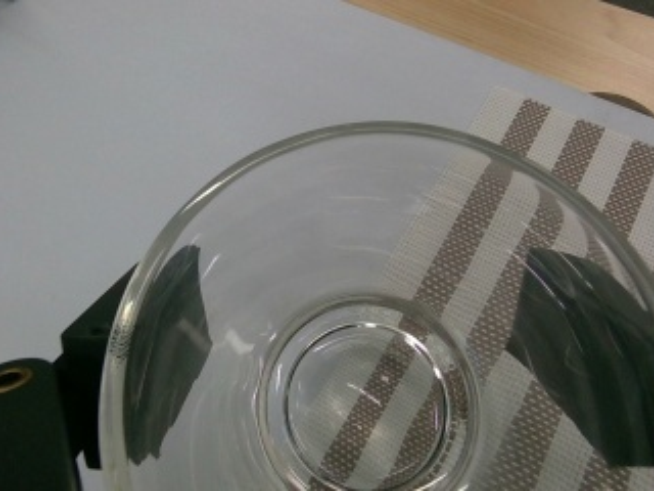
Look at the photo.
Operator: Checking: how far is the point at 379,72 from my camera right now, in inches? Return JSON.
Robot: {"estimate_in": 7.9}
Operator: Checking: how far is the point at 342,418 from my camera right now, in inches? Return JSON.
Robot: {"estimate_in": 5.0}
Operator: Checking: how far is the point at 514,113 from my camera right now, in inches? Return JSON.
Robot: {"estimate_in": 7.4}
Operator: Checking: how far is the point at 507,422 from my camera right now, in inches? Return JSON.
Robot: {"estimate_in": 4.7}
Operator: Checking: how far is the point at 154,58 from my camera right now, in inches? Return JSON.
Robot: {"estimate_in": 8.4}
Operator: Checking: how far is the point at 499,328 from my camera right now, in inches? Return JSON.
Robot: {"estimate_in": 5.3}
